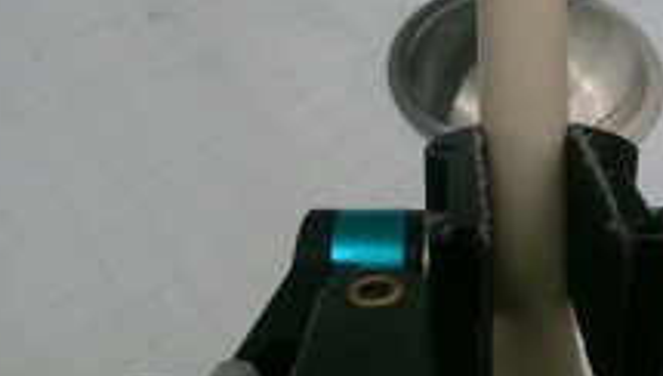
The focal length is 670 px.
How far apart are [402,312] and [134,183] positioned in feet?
0.917

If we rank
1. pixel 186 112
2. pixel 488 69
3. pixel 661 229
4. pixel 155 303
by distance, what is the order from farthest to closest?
1. pixel 186 112
2. pixel 155 303
3. pixel 488 69
4. pixel 661 229

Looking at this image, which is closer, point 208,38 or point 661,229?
point 661,229

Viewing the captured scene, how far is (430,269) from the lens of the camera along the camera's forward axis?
0.079 metres

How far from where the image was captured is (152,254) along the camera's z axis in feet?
0.995

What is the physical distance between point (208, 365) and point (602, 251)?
20.7cm

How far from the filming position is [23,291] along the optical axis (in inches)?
11.91

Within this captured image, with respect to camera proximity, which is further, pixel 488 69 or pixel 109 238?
pixel 109 238

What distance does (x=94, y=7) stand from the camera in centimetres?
41.1

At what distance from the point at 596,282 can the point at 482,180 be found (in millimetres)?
21

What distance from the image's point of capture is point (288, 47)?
37.7 cm

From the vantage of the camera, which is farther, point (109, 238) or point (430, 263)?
point (109, 238)

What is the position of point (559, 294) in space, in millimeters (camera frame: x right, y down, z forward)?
(38, 18, 108)

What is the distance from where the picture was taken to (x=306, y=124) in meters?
0.341

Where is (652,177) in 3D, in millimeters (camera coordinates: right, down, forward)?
(153, -5, 298)

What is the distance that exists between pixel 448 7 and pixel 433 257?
32.5 centimetres

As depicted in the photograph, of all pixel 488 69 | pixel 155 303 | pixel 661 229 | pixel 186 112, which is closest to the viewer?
pixel 661 229

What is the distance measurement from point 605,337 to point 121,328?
236 millimetres

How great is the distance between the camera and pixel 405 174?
31.5 centimetres

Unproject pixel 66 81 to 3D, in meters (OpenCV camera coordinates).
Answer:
(-0.135, -0.056, 0.378)

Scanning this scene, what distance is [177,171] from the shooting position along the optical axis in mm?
332

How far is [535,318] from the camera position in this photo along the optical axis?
0.357ft

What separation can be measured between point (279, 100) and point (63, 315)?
139 millimetres
